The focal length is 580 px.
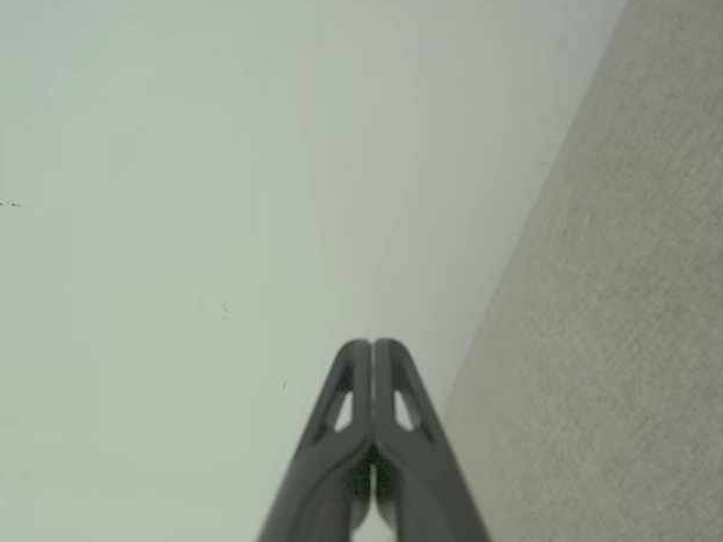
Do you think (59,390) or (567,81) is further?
(59,390)

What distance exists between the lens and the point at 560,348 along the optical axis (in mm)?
303

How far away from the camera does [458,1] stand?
52.3cm

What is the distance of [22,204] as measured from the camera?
2.125 feet

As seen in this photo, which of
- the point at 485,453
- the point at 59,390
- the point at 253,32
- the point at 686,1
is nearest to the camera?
the point at 686,1

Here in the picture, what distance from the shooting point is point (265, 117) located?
0.585 m

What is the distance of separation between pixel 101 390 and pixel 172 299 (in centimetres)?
20.5

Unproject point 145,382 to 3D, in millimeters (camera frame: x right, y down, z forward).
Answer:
(-295, 152, 771)

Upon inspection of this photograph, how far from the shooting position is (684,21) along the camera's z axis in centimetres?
26.2

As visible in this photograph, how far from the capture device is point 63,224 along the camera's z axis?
2.159 ft

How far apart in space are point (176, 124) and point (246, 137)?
0.072m

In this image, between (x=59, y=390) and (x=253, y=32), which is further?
(x=59, y=390)

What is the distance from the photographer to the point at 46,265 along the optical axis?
68.7 cm

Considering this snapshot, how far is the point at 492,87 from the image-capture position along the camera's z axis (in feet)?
1.829

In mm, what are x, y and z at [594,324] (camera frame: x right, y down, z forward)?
(113, 26, 274)

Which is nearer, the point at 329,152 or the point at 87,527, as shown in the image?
the point at 329,152

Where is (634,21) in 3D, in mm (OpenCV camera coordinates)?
(147, -134, 315)

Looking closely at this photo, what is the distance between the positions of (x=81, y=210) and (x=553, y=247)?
0.528m

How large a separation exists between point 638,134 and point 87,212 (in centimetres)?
57.6

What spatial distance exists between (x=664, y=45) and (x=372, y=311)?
46.6cm

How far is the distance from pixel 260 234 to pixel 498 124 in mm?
279

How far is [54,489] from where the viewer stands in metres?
0.895

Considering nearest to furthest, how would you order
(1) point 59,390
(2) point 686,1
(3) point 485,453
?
(2) point 686,1, (3) point 485,453, (1) point 59,390
